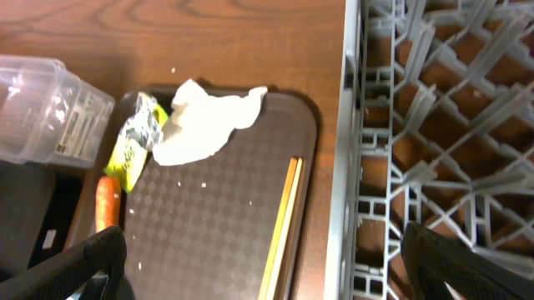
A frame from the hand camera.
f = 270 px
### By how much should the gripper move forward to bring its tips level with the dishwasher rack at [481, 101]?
About 17.4 cm

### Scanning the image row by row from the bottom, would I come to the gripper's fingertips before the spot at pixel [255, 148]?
Yes

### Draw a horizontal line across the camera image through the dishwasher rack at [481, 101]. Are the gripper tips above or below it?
Below

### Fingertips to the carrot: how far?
About 32.0 cm

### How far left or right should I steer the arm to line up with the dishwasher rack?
Right by 19.9 cm

